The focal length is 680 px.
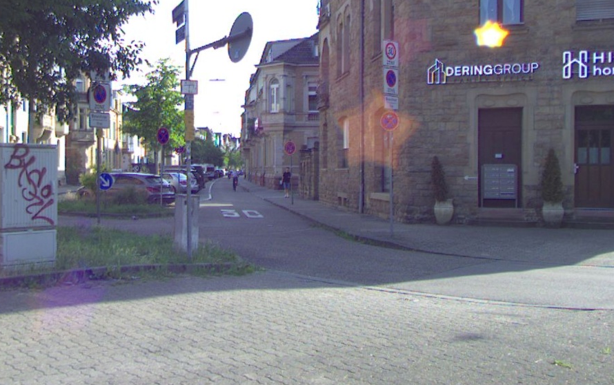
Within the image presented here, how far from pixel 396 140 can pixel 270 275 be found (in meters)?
12.5

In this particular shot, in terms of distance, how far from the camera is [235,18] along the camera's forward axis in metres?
8.18

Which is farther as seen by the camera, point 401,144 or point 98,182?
point 98,182

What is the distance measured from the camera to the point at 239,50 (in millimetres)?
8082

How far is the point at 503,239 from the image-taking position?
52.3 feet

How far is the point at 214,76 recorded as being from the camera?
54432 millimetres

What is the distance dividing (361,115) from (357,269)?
47.7ft

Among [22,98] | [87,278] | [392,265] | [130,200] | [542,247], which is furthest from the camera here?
[130,200]

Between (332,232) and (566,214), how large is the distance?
572cm

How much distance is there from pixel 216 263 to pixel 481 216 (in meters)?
11.6

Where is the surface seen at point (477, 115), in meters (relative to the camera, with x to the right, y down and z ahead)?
(4.41, -2.00, 19.50)

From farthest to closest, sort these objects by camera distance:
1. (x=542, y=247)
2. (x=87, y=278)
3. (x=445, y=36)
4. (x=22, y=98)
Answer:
(x=445, y=36) > (x=542, y=247) > (x=22, y=98) > (x=87, y=278)

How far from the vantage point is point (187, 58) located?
9114mm

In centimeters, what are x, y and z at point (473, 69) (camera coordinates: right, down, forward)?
(431, -317, 1943)

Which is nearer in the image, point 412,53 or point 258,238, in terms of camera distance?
point 258,238

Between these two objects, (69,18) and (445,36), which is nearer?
(69,18)

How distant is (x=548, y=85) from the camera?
19.2 metres

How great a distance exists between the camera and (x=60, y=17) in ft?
39.0

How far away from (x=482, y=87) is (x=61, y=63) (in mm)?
12203

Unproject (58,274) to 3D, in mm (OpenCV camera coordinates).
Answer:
(-2805, 914, 7467)

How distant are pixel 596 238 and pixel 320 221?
7.94 metres

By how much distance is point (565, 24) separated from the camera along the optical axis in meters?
19.0

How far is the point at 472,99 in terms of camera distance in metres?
19.5
